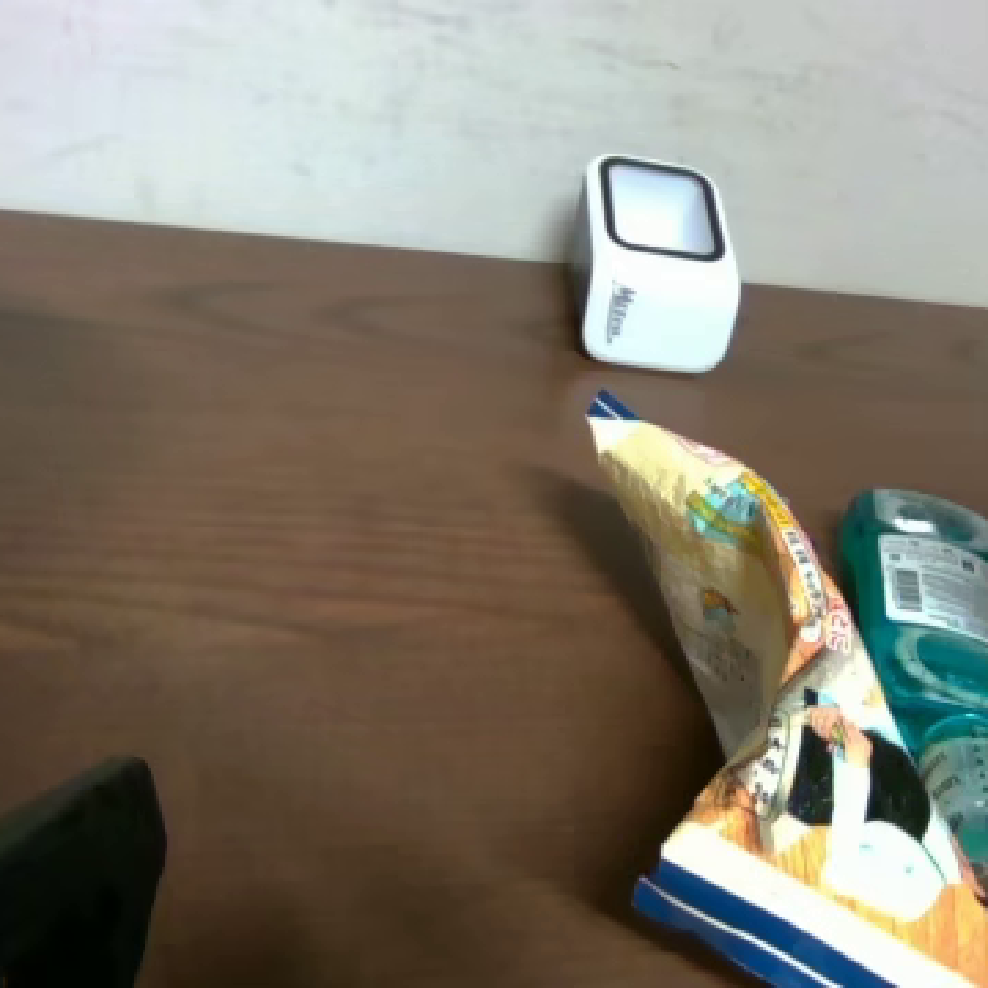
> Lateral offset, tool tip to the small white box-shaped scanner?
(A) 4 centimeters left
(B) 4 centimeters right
(B) 4 centimeters right
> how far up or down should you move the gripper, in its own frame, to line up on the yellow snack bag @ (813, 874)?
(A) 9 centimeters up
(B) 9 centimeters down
(B) 9 centimeters down
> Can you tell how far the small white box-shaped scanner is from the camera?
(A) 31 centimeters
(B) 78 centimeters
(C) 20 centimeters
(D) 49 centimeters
(D) 49 centimeters
